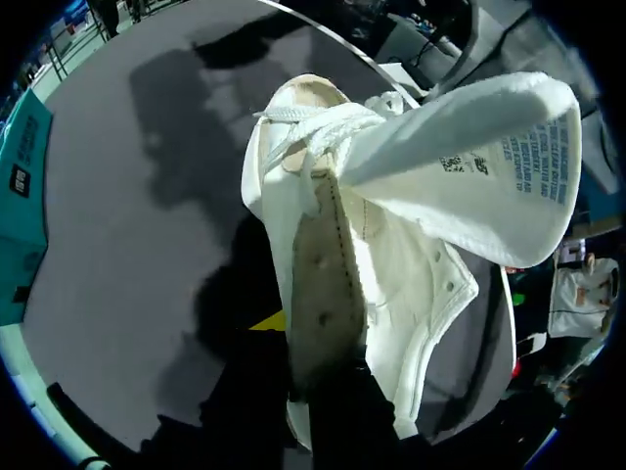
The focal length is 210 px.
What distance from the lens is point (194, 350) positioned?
0.16 m

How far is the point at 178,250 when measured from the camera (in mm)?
168

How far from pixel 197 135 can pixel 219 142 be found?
0.03 m

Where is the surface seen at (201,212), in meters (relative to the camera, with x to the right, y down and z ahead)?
(-0.100, -0.020, 0.178)

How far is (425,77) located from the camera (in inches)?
25.99

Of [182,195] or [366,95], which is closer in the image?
[182,195]

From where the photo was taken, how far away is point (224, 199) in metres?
0.18

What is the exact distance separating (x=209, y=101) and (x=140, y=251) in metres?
0.19

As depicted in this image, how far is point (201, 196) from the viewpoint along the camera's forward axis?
7.07 inches

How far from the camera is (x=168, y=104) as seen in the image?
182 millimetres

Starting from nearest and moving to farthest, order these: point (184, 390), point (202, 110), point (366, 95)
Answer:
1. point (184, 390)
2. point (202, 110)
3. point (366, 95)

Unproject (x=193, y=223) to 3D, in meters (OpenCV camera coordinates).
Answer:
(-0.107, -0.010, 0.175)

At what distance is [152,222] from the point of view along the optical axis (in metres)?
0.16

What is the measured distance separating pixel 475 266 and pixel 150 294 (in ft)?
1.44

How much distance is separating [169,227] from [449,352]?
39.8 cm

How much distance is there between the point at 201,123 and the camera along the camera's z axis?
0.19m

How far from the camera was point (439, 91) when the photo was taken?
0.43 m

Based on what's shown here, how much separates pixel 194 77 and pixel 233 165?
17.3cm

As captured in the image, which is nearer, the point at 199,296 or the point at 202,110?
the point at 199,296

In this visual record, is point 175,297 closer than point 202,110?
Yes

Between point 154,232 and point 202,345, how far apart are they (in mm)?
119

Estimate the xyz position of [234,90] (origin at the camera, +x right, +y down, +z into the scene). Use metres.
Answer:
(-0.091, -0.182, 0.204)

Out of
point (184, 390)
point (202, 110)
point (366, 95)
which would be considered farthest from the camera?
point (366, 95)
